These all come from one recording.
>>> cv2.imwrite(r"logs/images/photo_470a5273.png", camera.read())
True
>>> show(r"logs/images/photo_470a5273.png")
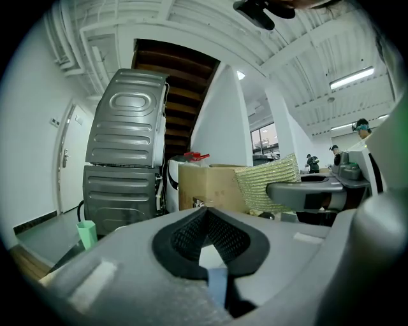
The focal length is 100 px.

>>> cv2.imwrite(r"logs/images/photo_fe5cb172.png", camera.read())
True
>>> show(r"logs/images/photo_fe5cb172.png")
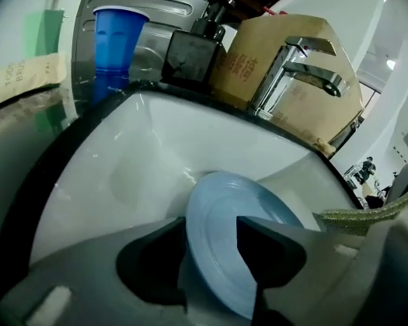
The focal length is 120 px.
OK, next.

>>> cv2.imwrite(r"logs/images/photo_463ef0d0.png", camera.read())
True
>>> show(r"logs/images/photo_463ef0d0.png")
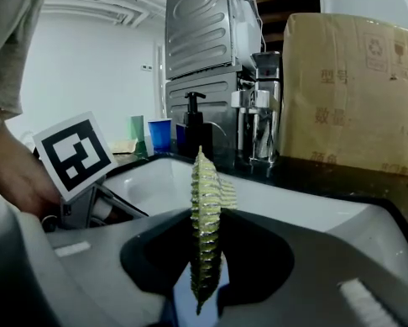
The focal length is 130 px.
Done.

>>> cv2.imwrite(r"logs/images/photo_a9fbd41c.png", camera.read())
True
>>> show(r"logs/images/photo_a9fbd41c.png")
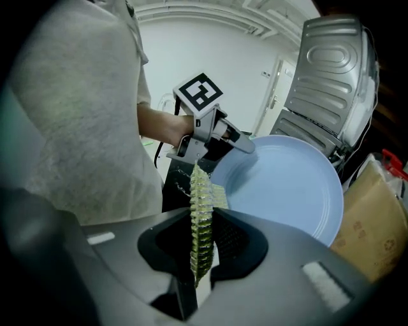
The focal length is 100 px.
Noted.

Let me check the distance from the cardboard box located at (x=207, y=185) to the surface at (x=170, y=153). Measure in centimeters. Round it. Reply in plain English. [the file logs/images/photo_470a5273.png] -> Best guess: 209 centimetres.
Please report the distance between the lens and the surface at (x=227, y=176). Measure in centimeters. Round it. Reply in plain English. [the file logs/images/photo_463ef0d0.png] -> 22 centimetres, roughly.
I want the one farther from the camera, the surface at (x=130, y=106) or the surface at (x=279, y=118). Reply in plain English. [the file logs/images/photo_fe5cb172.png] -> The surface at (x=279, y=118) is more distant.
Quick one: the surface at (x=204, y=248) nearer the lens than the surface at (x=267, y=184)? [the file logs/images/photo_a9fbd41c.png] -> yes
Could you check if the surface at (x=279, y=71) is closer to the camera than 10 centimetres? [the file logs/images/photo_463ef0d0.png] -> no
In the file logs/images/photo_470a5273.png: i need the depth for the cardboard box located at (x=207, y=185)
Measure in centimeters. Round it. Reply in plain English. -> 44 centimetres, roughly.
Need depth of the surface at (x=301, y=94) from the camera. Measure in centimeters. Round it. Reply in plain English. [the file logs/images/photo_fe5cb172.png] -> That's 24 centimetres.
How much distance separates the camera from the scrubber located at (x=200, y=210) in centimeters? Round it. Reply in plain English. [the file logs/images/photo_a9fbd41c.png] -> Somewhere near 9 centimetres.
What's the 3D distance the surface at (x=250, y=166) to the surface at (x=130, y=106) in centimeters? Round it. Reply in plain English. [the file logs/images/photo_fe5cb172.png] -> That's roughly 23 centimetres.
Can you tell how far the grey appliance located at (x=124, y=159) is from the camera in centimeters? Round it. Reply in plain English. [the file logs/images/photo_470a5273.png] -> Somewhere near 49 centimetres.
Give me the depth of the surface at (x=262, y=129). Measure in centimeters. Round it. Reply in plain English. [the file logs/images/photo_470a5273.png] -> Approximately 498 centimetres.
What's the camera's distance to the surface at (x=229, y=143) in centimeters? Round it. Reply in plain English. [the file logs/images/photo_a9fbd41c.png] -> I'd say 17 centimetres.
